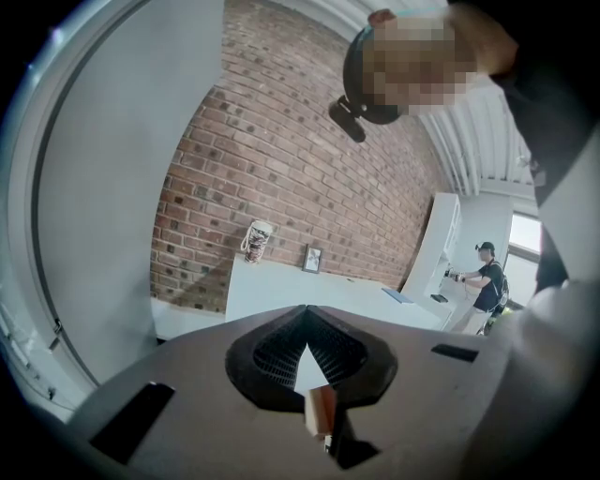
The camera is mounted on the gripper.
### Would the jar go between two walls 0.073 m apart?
no

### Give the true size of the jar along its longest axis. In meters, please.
around 0.178 m

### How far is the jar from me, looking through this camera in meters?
around 0.558 m

